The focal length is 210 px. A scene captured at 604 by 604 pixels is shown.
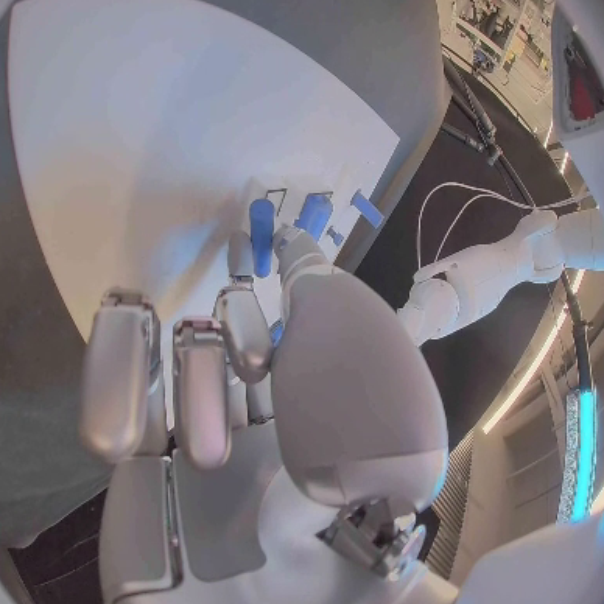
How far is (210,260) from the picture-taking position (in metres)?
0.130

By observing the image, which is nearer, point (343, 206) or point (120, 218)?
point (120, 218)

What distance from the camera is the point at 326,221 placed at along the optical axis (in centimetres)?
15.5

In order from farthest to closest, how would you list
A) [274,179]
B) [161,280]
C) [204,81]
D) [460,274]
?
1. [460,274]
2. [274,179]
3. [161,280]
4. [204,81]

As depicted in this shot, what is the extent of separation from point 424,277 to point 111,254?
0.428m

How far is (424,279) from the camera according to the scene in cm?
35.6

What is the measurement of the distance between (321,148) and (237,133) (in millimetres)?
81

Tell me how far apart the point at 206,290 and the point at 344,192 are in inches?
6.81

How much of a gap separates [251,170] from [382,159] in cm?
23.4

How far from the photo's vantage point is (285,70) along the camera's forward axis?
0.081 meters

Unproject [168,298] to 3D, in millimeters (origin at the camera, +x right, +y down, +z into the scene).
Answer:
(-85, -2, 117)

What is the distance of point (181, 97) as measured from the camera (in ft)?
0.184

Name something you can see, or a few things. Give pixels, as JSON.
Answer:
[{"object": "blue peg", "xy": [262, 234]}]

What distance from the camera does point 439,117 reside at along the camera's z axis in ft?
1.365

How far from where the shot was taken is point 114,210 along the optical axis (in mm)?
60

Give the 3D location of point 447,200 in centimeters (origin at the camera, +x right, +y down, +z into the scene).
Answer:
(49.8, -27.0, 59.0)

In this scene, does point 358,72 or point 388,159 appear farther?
point 388,159

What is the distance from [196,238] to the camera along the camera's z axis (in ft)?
0.355
